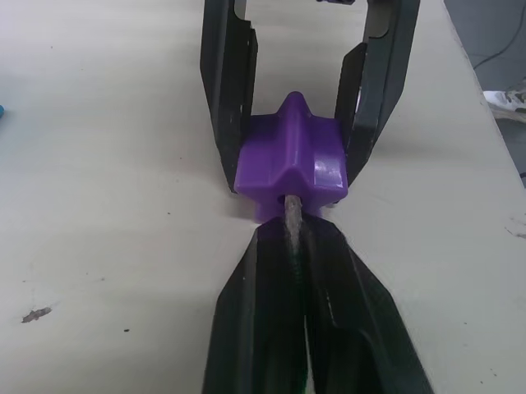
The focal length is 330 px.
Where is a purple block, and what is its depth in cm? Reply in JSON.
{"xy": [291, 155], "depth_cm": 8.5}
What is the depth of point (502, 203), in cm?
11.7
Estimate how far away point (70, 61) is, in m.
0.14
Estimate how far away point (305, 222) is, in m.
0.09
